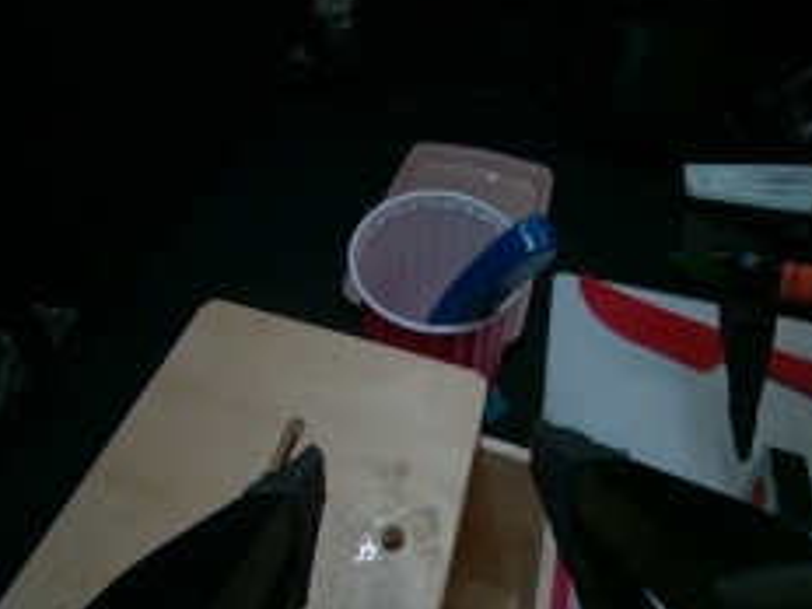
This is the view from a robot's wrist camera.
[request] Which is at less depth: the red cup or the blue knife?
(A) the red cup
(B) the blue knife
[reply] (B)
[request] Give me the range from the camera to the wooden box.
(A) 8 inches
(B) 4 inches
[reply] (A)
[request] The blue knife — how long is it?
(A) 8 inches
(B) 2 inches
(C) 4 inches
(D) 1 inch
[reply] (B)
